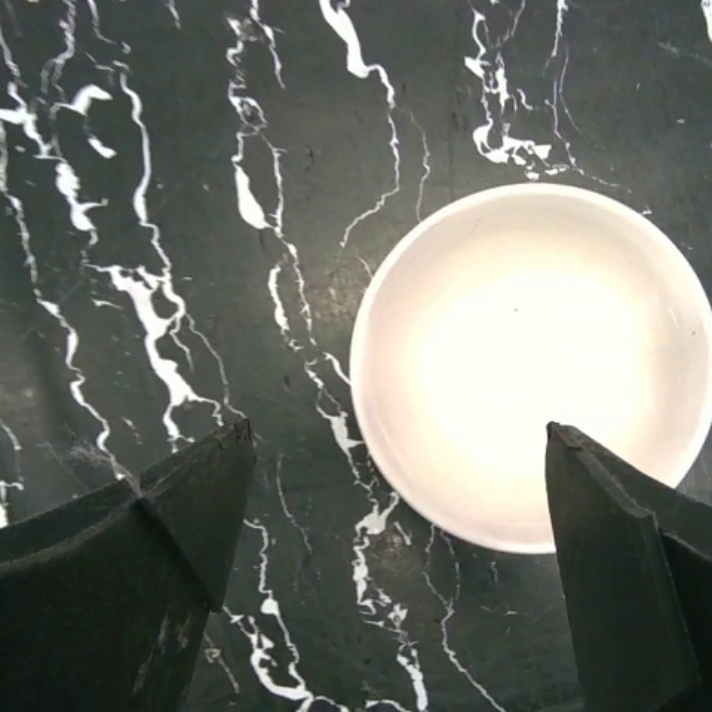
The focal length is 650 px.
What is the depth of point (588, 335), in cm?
25.5
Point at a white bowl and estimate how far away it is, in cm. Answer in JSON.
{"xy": [534, 315], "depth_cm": 25.7}
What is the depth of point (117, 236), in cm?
26.0
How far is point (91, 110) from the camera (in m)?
0.258
